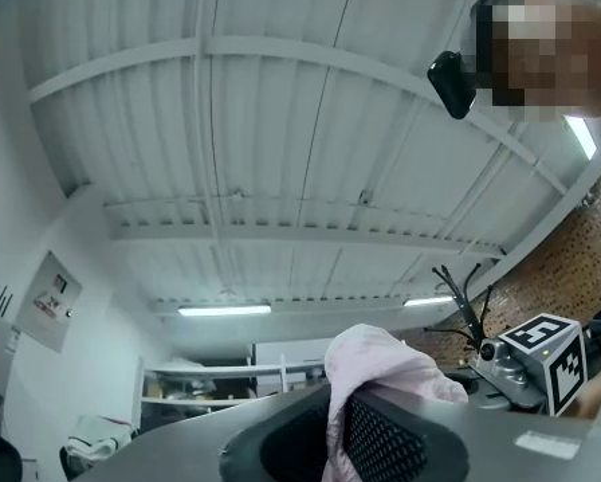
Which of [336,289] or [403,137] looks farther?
[336,289]

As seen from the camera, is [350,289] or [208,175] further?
[350,289]

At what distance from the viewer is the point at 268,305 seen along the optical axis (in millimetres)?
2432

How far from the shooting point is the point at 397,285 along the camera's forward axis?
3158mm

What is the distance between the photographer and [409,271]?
2.90m

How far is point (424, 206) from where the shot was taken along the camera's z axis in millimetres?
1990

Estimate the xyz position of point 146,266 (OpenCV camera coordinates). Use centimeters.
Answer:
(-196.7, 25.6, 232.5)

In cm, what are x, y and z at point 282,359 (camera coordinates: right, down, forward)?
(-27.6, 154.1, 240.1)

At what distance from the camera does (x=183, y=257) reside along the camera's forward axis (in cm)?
227.8

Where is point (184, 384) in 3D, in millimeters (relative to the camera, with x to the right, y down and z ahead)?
(-1896, 2126, 2511)

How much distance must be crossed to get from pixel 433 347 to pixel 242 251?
4.75 m

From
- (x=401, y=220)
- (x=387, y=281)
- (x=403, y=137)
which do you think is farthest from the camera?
(x=387, y=281)

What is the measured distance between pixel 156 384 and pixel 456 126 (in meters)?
4.45

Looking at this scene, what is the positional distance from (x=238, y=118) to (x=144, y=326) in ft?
9.65

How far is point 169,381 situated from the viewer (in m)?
2.39

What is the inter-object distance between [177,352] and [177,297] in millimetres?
1445

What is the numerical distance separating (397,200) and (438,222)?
0.73 metres

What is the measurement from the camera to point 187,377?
8.605 feet

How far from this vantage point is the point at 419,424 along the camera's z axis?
4.6 centimetres

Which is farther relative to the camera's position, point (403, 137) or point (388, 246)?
point (388, 246)

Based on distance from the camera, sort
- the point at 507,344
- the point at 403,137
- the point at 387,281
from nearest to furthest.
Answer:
the point at 507,344 → the point at 403,137 → the point at 387,281

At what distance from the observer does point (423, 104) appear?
1.28 m

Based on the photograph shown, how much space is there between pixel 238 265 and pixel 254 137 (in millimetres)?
1504
